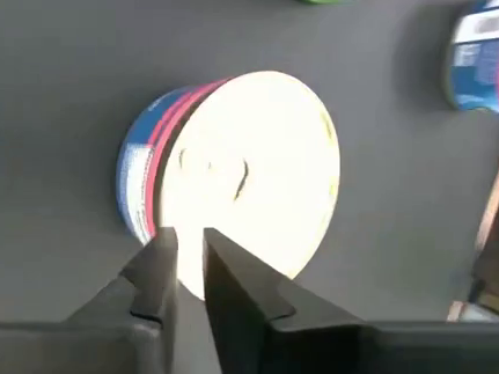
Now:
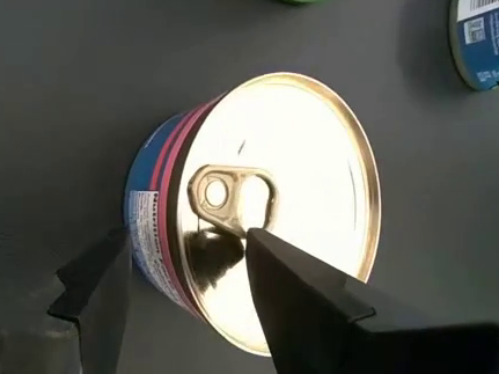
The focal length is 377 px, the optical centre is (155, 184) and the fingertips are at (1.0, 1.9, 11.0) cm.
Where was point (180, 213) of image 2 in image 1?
[166, 177]
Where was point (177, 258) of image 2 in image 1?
[157, 212]
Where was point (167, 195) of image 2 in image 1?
[158, 161]
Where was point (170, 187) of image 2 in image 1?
[162, 155]
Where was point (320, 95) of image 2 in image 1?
[309, 100]
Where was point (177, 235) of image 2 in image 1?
[161, 194]
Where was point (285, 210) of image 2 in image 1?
[253, 187]
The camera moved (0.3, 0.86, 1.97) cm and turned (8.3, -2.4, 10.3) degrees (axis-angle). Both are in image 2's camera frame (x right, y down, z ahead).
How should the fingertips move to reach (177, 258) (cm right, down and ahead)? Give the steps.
Match in image 1: (157, 212)
Lens distortion: small
With the camera's turn undone = (157, 212) rotated by (-8.3, 2.4, -10.3) degrees = (183, 265)
Shift in y = 265 − 258 = 7 px, too small to triangulate
Depth ≈ 9.8 cm
Right of the camera = (x − centre x) × depth / focal length = (177 − 155) × 9.8 / 377 = 0.6 cm
Down from the camera = (y − centre y) × depth / focal length = (258 − 184) × 9.8 / 377 = 1.9 cm
Offset = (right, down, depth) − fingertips = (0.6, 1.9, 9.8) − (1.0, 1.9, 11.0) = (-0.4, 0.0, -1.2) cm
Between the fingers? yes
